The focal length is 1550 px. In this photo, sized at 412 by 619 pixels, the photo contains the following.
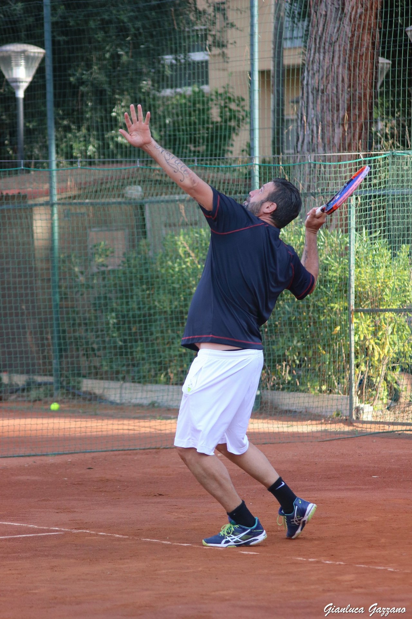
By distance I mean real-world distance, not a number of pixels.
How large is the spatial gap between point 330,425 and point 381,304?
151cm

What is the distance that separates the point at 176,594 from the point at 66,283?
1593cm

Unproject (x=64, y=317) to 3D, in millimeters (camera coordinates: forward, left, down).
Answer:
(22359, 2044, 114)

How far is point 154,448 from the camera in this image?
16078 millimetres

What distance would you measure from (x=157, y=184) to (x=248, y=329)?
15.3m

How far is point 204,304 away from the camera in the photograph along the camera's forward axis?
852 cm

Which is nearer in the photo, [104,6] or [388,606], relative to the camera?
[388,606]

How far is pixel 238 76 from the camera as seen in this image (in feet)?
94.1

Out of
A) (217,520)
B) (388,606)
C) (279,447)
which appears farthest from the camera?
(279,447)

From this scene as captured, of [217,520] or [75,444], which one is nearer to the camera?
[217,520]

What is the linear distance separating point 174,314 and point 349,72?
13.4 ft

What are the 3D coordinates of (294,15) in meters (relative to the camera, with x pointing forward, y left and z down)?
(22.81, -1.30, -4.32)

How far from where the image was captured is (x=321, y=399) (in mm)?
18766

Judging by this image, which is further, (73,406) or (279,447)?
(73,406)

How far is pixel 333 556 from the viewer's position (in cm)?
784

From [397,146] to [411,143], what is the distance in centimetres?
190

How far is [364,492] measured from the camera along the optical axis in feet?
38.8

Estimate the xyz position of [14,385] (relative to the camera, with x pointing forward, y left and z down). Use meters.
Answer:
(23.03, 2.85, 1.12)

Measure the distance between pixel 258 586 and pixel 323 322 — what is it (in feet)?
39.6

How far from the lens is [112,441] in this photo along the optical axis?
17.2m

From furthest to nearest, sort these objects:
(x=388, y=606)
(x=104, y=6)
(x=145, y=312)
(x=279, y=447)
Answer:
(x=104, y=6) → (x=145, y=312) → (x=279, y=447) → (x=388, y=606)

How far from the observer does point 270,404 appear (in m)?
19.4

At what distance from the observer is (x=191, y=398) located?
8.30 metres
